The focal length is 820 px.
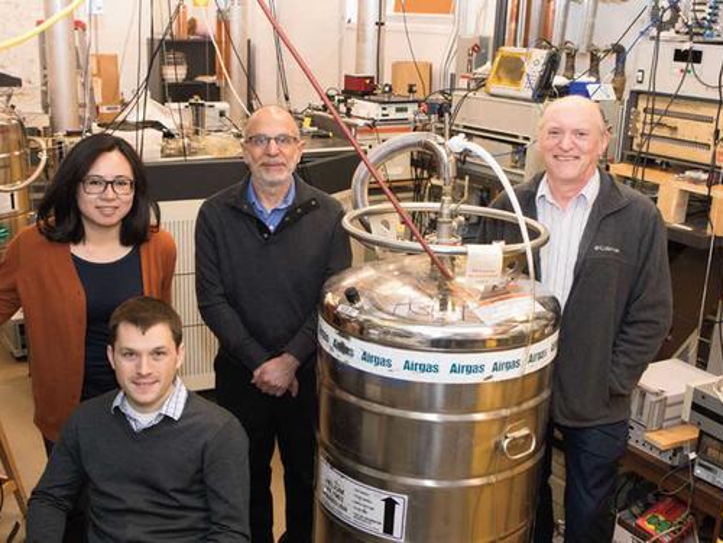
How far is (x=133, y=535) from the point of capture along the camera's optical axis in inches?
59.9

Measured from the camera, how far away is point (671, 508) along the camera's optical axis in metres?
2.32

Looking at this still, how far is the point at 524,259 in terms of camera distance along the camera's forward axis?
1646mm

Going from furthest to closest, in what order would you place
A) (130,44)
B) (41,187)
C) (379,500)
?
(130,44)
(41,187)
(379,500)

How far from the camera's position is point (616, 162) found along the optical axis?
10.0ft

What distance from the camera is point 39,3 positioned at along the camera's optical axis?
19.1 feet

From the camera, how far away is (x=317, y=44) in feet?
22.3

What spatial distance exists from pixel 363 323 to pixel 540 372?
330 millimetres

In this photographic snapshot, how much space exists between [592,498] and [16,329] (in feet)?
8.88

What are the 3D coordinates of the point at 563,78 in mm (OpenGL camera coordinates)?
(720, 687, -2940)

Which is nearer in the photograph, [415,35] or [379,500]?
[379,500]

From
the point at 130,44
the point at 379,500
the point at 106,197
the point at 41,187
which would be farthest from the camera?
the point at 130,44

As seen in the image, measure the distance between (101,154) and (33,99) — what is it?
15.6 ft

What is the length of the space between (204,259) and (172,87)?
4.14 m

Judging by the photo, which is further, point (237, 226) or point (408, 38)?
point (408, 38)

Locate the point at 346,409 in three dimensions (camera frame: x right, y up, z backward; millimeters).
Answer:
(-27, -245, -1457)

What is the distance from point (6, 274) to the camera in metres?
1.76

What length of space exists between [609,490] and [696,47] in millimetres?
1533

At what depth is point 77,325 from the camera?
1.70 m

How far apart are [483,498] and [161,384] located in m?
0.62

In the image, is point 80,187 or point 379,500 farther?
point 80,187

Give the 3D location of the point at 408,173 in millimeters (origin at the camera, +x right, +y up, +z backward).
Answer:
(206, 431, -3592)

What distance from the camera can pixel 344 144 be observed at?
3310 millimetres
